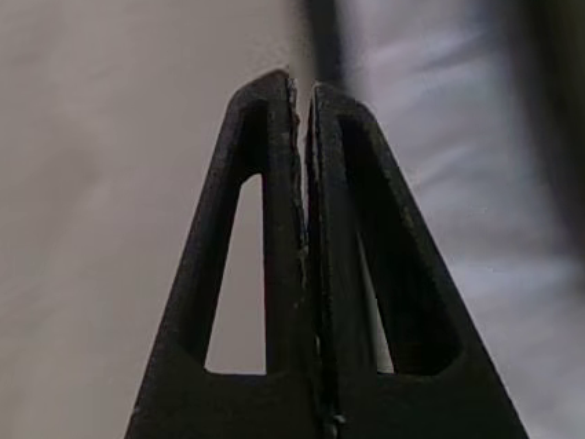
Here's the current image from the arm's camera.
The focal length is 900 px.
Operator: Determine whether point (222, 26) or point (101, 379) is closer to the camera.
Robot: point (101, 379)
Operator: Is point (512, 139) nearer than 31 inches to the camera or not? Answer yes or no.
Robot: yes
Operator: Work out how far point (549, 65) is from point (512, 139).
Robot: 2 inches
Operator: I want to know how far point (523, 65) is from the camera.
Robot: 19 inches
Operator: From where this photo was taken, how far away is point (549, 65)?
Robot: 17 inches
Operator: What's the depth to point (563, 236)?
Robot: 18 inches
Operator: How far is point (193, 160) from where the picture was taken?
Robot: 17 inches
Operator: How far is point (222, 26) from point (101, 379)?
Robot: 8 inches
